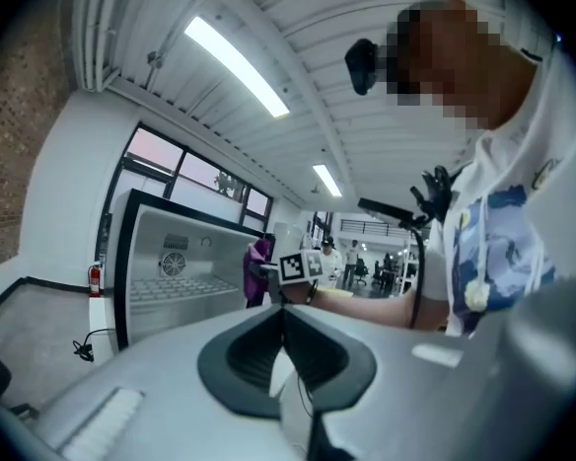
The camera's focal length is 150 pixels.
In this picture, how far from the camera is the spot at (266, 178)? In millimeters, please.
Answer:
roughly 2936 mm
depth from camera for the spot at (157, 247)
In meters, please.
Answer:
roughly 0.321 m
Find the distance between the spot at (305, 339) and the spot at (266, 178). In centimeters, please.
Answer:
roughly 310.5 cm
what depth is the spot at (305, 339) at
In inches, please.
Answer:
roughly 3.2 in
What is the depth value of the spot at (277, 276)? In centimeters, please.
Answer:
roughly 31.7 cm
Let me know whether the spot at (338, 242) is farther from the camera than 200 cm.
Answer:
yes
